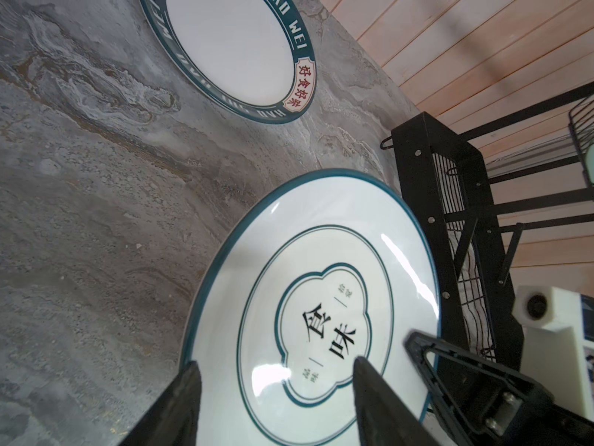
In the actual world, the spot at pixel 196,75 is how far from the spot at pixel 133,112, in m? Reply in plain English. Answer: Roughly 0.062 metres in a straight line.
which of the spot at pixel 249,320 and the spot at pixel 185,68 does the camera see from farther away
Reply in plain English. Answer: That would be the spot at pixel 185,68.
Please tell me the depth of the spot at pixel 196,75 as seen from the camera. [m] Reply in plain English. Answer: Roughly 0.215 metres from the viewpoint.
